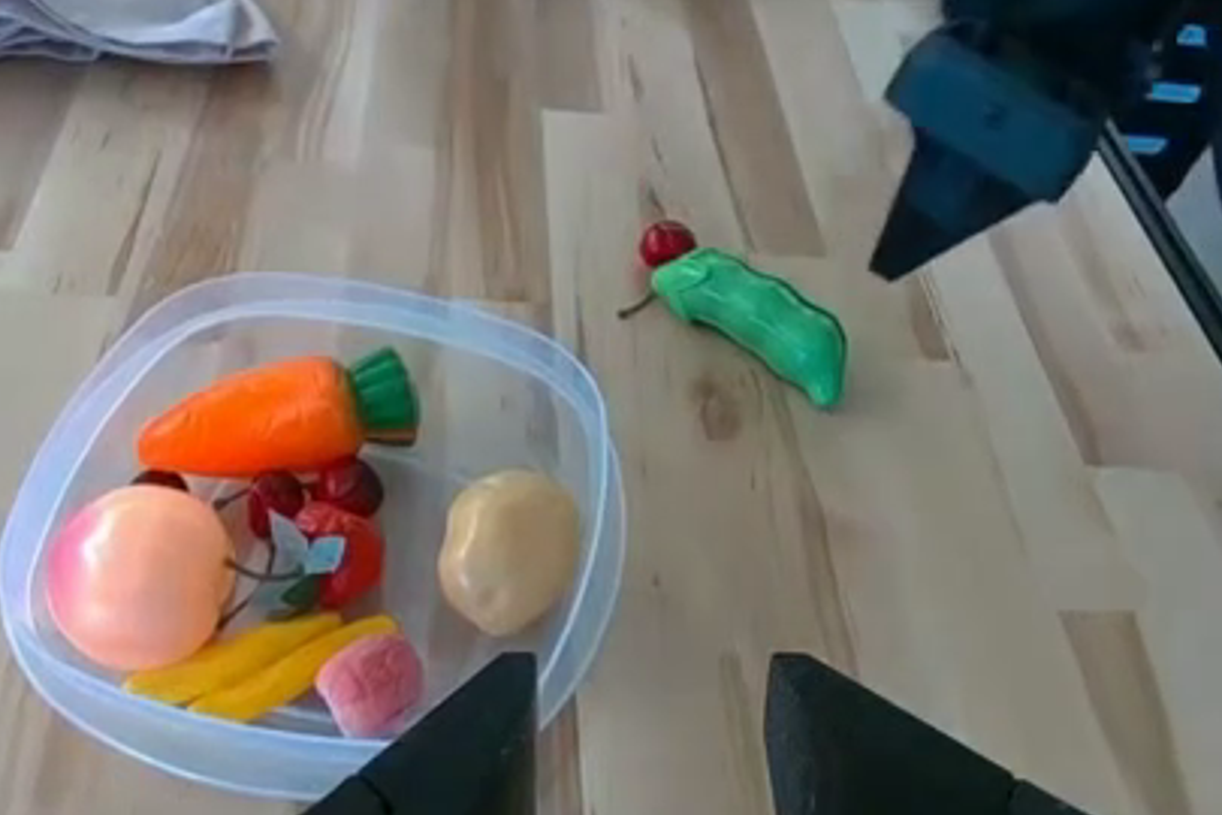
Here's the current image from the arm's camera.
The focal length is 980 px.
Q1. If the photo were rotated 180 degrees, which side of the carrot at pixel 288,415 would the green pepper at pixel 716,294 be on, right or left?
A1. left

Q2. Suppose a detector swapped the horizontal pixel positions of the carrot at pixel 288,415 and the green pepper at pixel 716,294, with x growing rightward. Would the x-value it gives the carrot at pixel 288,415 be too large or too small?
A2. too large

